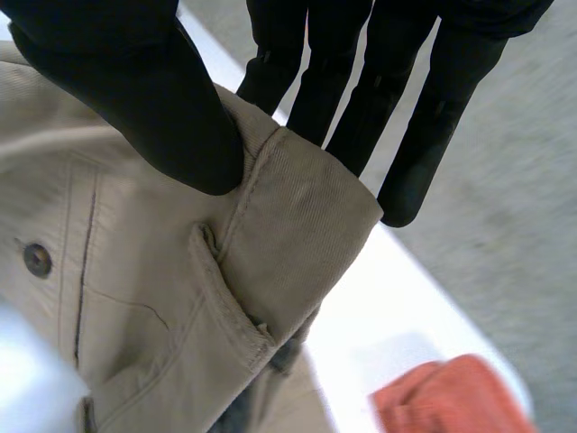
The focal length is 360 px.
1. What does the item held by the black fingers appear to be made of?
It appears to be made of a woven fabric, possibly cotton twill.
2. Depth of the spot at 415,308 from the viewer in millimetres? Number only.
544
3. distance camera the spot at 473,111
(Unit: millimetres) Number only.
582
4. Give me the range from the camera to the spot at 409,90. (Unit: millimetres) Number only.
628
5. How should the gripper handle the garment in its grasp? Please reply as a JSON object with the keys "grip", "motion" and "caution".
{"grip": "Hold the fabric firmly between the thumb and the opposing fingers.", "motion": "Lift slowly so that the loose material can hang freely.", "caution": "Avoid pulling sharply on the seams or the button."}
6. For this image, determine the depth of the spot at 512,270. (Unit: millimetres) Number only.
596
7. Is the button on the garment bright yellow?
No, the button on the garment is dark brown rather than bright yellow.
